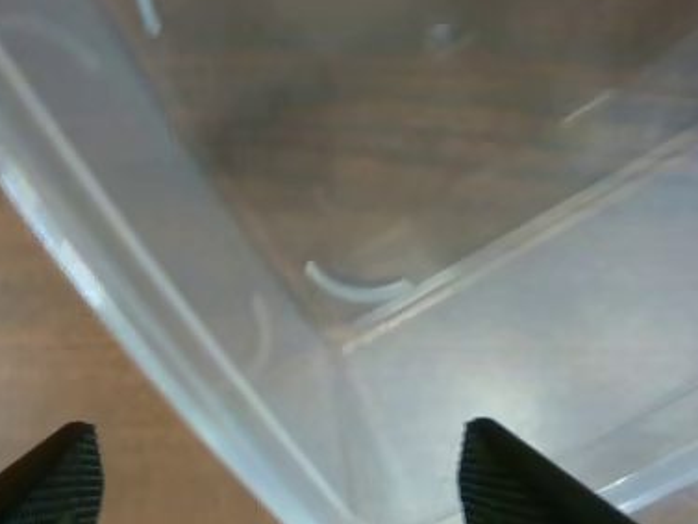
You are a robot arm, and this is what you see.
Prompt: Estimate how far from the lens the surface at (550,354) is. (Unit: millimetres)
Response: 245 millimetres

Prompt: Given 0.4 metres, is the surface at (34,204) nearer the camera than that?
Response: yes

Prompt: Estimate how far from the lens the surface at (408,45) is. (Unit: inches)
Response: 7.6 inches

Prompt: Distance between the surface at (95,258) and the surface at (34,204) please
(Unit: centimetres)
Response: 2.7 centimetres

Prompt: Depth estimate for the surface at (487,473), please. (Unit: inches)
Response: 3.5 inches

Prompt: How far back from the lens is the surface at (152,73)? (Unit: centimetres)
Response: 18.2 centimetres

